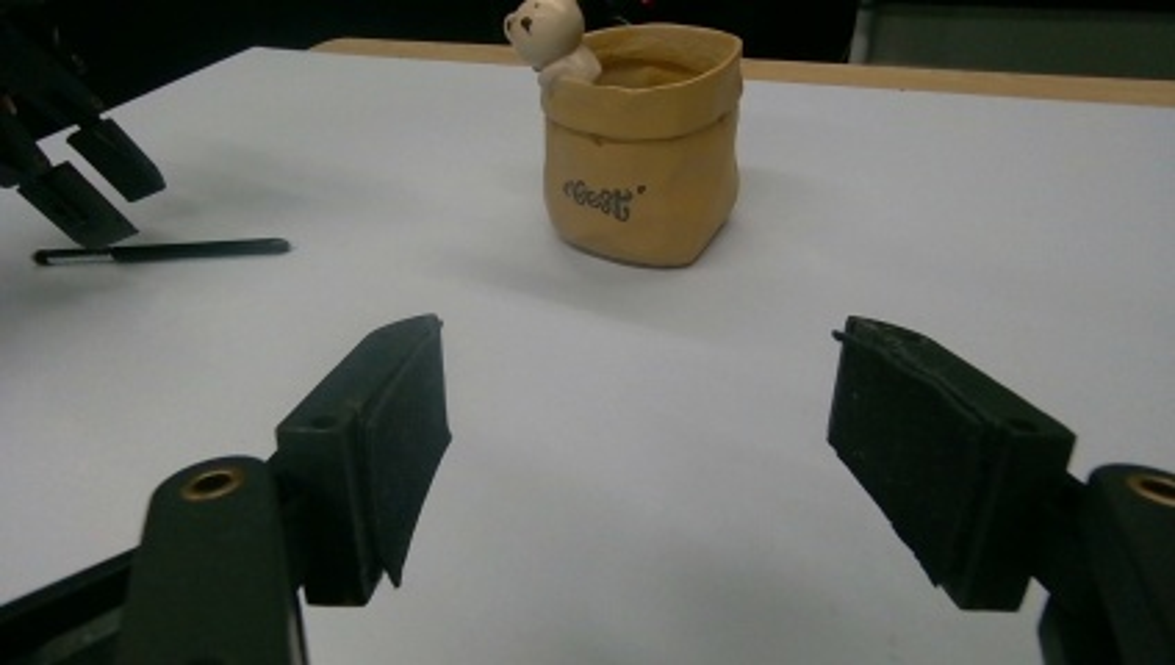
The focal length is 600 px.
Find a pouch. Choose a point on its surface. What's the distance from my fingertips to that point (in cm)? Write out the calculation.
Where the fingertips would meet: pixel (634, 367), depth ≈ 11.2 cm
Pouch: pixel (644, 153), depth ≈ 21.9 cm
Ahead = object depth − fingertip depth = 21.9 − 11.2 = 10.7 cm
Right of the fingertips ≈ 1.2 cm
Down from the fingertips ≈ -7.1 cm
Straight-line distance = √(ahead² + right² + down²) = √(10.7² + 1.2² + (-7.1)²) = 12.9 cm
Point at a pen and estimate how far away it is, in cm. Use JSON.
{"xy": [170, 250], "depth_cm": 31.0}
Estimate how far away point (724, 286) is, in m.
0.24
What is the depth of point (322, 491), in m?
0.07
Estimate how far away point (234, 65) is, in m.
0.55
